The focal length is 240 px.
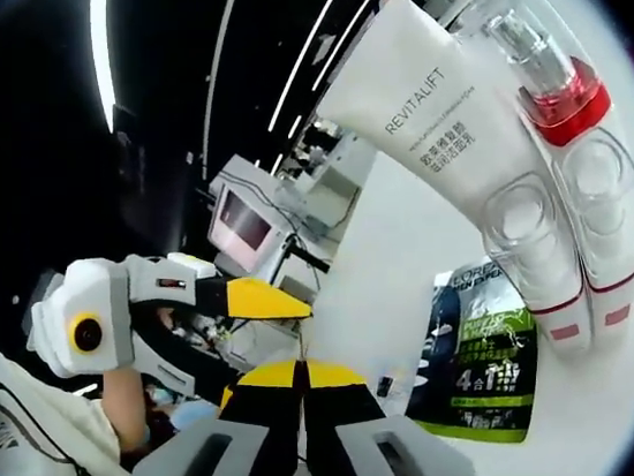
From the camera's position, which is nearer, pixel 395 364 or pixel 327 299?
pixel 395 364

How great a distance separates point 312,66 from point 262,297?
5624 millimetres

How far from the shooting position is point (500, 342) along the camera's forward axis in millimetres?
127

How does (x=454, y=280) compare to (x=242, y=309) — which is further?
(x=454, y=280)

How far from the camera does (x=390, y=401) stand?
19.1cm

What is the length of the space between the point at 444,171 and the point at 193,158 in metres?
0.560

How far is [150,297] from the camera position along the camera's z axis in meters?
0.134

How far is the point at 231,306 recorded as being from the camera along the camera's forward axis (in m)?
0.129

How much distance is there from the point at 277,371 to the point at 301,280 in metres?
1.949

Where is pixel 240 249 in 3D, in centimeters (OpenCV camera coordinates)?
(-27.0, 3.9, 83.3)

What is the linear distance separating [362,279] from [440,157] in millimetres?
361

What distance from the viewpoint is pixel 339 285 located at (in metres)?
0.506

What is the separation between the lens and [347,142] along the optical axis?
2.690 metres

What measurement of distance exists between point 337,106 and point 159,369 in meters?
0.195

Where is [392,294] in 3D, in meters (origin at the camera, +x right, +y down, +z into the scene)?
(0.102, 0.075, 0.311)

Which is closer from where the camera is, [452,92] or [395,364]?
[452,92]

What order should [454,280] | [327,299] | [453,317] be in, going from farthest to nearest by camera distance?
[327,299], [454,280], [453,317]

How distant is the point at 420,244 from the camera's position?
317 mm

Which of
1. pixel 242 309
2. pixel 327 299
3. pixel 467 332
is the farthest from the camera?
pixel 327 299

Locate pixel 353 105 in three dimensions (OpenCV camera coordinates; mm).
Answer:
(14, -50, 82)

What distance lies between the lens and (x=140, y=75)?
1528mm

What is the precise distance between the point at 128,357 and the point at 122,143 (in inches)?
27.98

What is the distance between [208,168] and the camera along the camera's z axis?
3976mm
